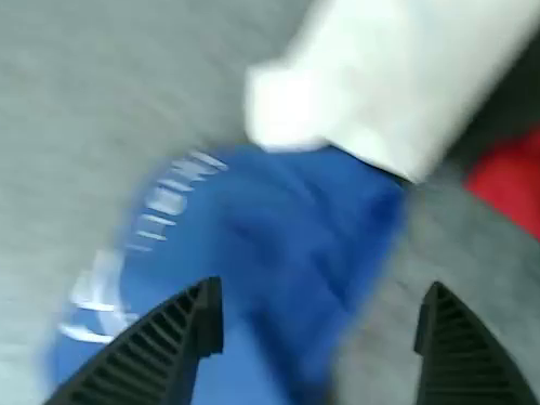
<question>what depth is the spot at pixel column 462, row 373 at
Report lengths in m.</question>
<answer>0.095 m or so.</answer>
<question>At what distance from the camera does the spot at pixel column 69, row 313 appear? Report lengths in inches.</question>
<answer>Maybe 12.3 in.</answer>
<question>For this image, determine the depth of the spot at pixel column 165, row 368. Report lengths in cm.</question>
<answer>It's about 9.5 cm away.</answer>
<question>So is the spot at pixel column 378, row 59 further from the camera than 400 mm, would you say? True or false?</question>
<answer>false</answer>
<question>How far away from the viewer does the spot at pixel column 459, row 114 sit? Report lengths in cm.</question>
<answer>About 25.2 cm.</answer>
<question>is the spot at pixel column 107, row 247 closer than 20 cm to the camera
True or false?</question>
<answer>false</answer>
